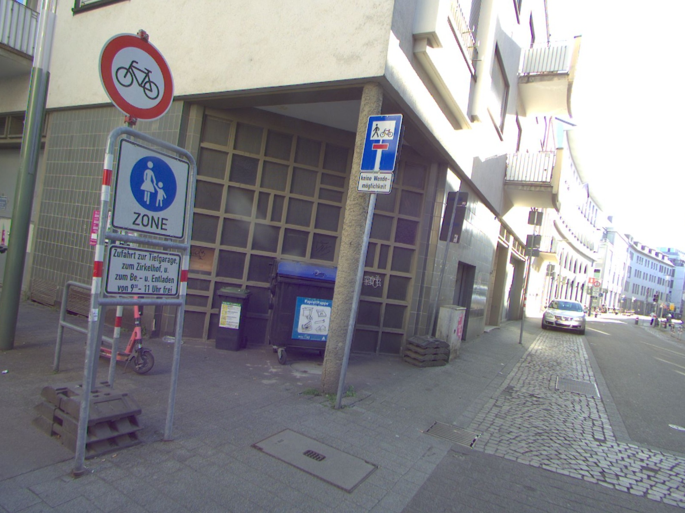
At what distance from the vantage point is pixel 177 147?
21.6 feet

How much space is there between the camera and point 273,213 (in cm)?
711

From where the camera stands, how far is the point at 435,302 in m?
8.05

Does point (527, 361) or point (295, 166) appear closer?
point (295, 166)

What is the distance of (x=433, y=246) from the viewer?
788 cm

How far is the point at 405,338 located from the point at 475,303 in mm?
4461

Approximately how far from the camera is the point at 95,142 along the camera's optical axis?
763 cm

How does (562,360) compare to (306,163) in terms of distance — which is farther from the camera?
(562,360)

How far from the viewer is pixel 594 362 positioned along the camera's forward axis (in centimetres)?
1071

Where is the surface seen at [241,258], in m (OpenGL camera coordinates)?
(-1.67, -0.04, -6.97)

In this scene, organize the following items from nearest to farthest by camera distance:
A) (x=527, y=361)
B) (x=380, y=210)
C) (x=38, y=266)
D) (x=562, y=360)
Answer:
(x=380, y=210) → (x=38, y=266) → (x=527, y=361) → (x=562, y=360)

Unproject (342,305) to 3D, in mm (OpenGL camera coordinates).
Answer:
(-2, -564, -4961)

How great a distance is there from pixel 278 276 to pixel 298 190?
1469mm

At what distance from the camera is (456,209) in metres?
7.43

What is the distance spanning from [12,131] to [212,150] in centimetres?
590

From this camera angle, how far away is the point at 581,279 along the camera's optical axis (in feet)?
188

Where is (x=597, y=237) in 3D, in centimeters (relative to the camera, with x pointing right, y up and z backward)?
(3964, 276, -6587)

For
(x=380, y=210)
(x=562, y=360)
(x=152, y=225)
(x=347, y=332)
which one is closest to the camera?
(x=152, y=225)

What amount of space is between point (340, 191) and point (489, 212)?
596 cm

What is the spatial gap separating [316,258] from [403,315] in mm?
1928

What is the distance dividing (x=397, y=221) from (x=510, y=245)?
32.5 ft

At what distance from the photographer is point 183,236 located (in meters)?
3.19

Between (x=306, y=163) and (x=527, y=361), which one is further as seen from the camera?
(x=527, y=361)
